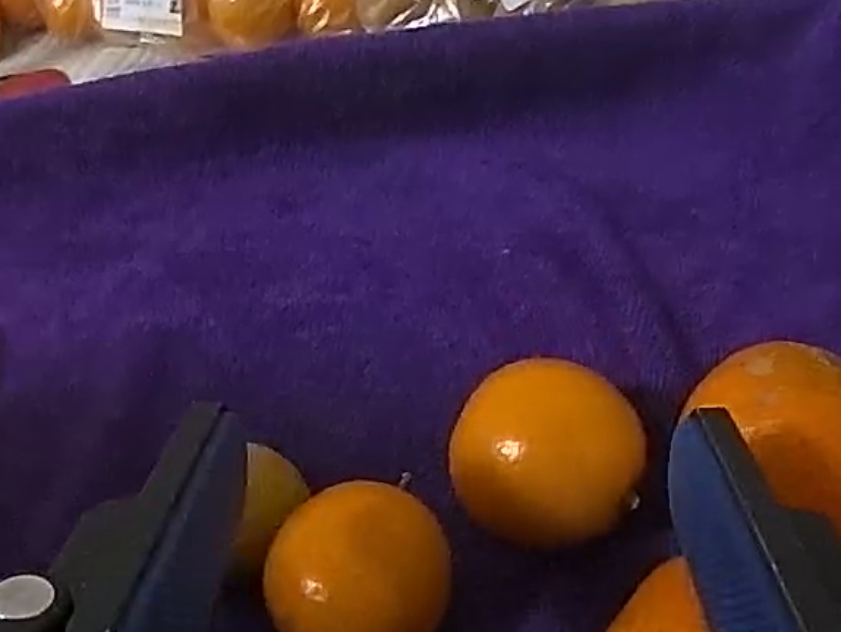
the large orange located at (x=542, y=442) camera distance - 14.8 centimeters
the purple towel located at (x=314, y=236) camera distance - 23.8 centimeters
breadth of the large orange located at (x=542, y=442) - 3.3 centimeters
Euclidean distance the purple towel located at (x=314, y=236) to the large orange located at (x=542, y=442) - 10.9 centimeters
